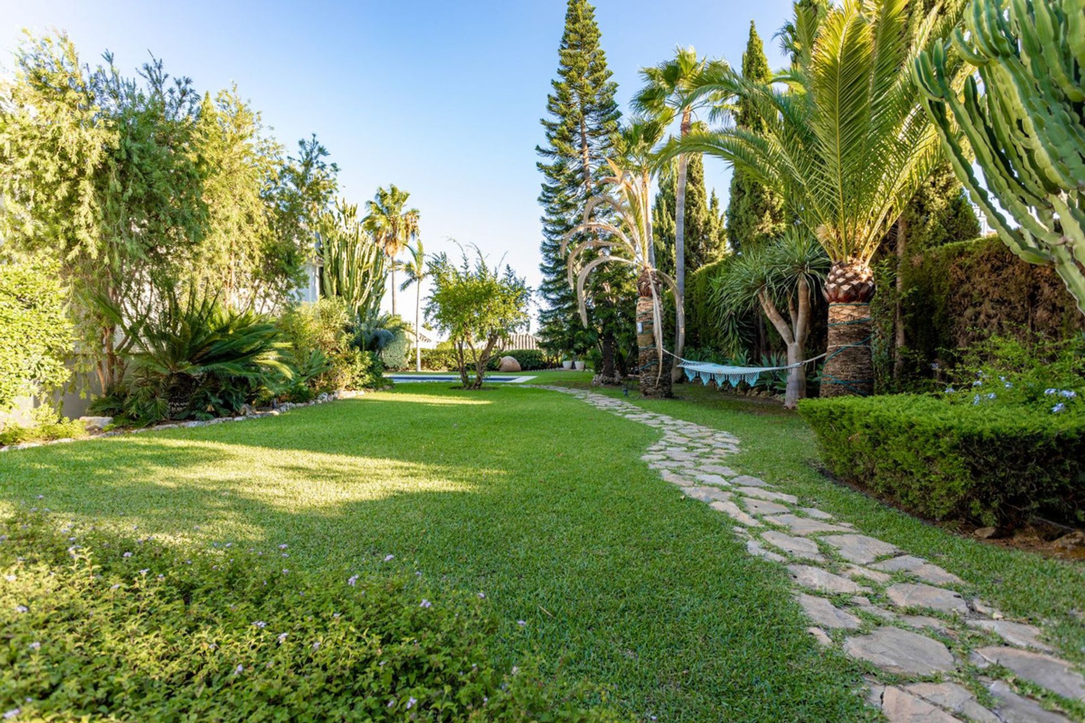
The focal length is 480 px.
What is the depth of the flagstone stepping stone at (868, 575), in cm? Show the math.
Edges: (842, 568), (889, 579)
Actual span ≈ 23.0 cm
Span in the image = √((889 − 842)² + (579 − 568)²) = 48 px
Distance = focal length × actual span / span in the image = 480 × 23.0 / 48 = 230.0 cm
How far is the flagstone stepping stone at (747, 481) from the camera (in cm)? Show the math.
Edges: (730, 481), (769, 484)
Actual span ≈ 30.7 cm
Span in the image = √((769 − 730)² + (484 − 481)²) = 39 px
Distance = focal length × actual span / span in the image = 480 × 30.7 / 39 = 377.8 cm
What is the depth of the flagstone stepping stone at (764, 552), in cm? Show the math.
Edges: (746, 541), (781, 562)
Actual span ≈ 20.9 cm
Span in the image = √((781 − 746)² + (562 − 541)²) = 41 px
Distance = focal length × actual span / span in the image = 480 × 20.9 / 41 = 244.7 cm
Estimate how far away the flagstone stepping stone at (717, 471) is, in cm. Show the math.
Edges: (699, 466), (737, 475)
Actual span ≈ 32.8 cm
Span in the image = √((737 − 699)² + (475 − 466)²) = 39 px
Distance = focal length × actual span / span in the image = 480 × 32.8 / 39 = 403.7 cm
